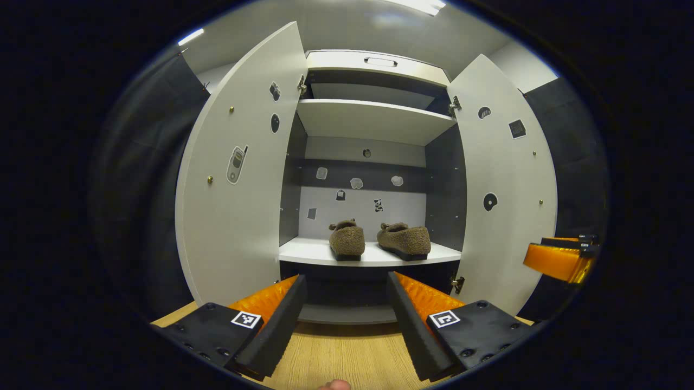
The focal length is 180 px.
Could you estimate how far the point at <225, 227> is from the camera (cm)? Approximately 17.6 cm
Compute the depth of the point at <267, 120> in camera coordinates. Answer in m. Approximately 0.262 m
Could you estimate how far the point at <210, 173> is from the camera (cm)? Approximately 14.2 cm
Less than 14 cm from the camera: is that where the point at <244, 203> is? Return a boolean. False
